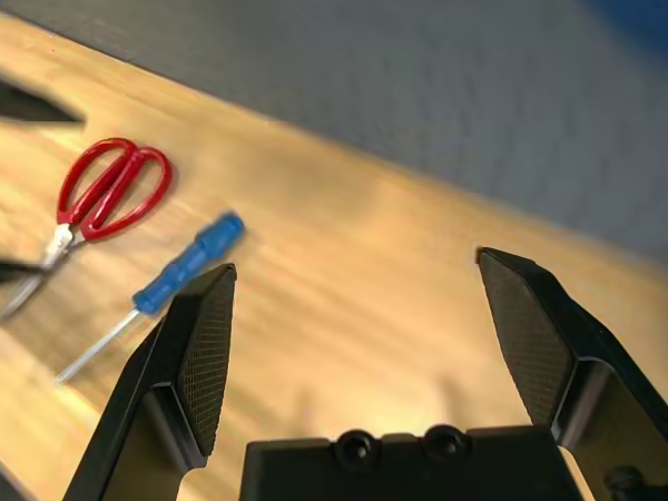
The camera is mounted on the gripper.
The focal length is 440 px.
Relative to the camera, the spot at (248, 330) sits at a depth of 10.8in.
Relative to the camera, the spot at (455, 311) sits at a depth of 10.2in.
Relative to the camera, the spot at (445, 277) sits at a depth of 10.6in.
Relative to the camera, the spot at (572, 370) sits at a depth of 3.1in.
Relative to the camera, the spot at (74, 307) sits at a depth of 11.8in.
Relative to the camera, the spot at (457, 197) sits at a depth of 11.3in.
